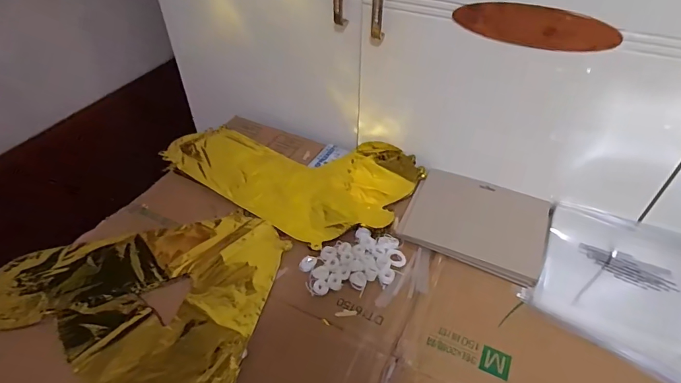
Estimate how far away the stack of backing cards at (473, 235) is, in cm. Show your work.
Endpoints: (410, 200), (545, 253)
Physical size ≈ 21.7 cm
Size in pixels = √((545 - 410)² + (253 - 200)²) = 145 px
Focal length ≈ 430 px
Distance = focal length × physical size / size in pixels = 430 × 21.7 / 145 = 64.4 cm
